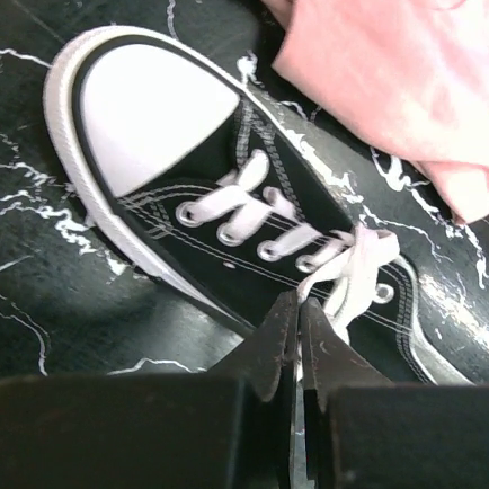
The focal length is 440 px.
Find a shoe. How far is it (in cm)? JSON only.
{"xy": [185, 171], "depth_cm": 16.4}
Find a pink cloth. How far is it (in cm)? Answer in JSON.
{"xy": [433, 65], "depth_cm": 25.8}
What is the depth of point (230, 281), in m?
0.18
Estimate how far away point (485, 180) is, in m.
0.29
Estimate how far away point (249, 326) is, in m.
0.19
